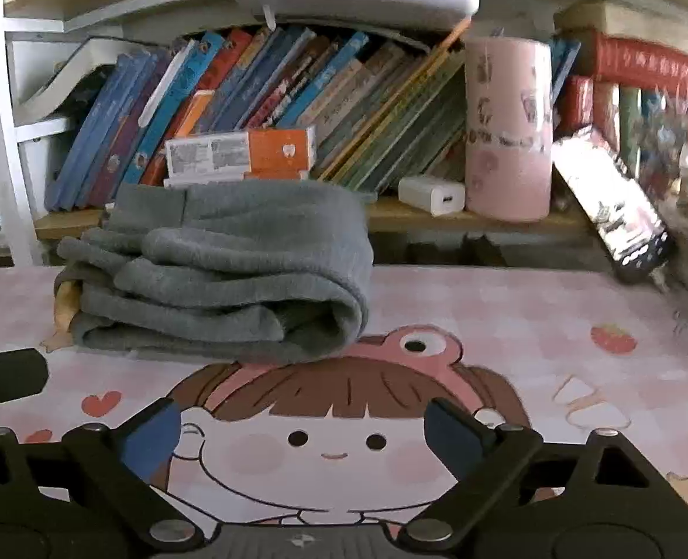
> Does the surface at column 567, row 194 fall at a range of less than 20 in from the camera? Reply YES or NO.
YES
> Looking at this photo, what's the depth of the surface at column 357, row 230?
It's 10.9 in away.
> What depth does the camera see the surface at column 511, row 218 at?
Close to 14.8 in.
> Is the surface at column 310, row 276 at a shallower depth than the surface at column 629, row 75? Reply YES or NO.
YES
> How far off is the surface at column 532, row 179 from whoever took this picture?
Around 14.1 in.
